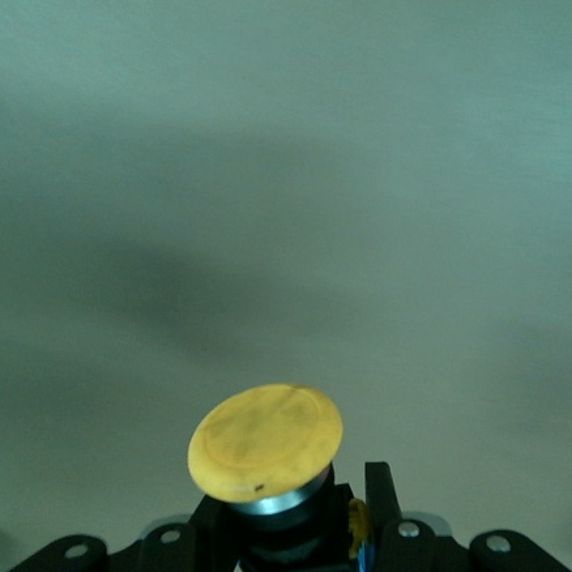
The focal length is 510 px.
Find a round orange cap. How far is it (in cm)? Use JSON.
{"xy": [265, 443], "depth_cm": 12.5}
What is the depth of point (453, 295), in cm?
34.1
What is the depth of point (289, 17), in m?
0.29
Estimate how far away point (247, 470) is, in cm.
11.9
